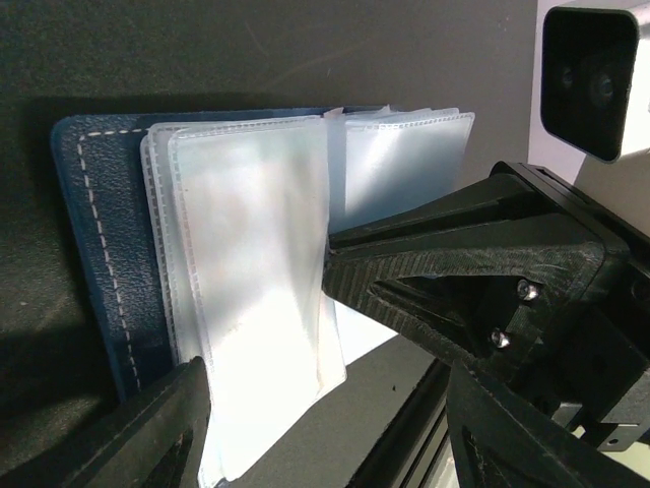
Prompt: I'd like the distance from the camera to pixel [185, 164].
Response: approx. 0.084 metres

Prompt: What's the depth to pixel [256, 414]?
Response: approx. 0.115 metres

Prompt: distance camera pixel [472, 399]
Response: approx. 0.080 metres

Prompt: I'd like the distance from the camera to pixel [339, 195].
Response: approx. 0.134 metres

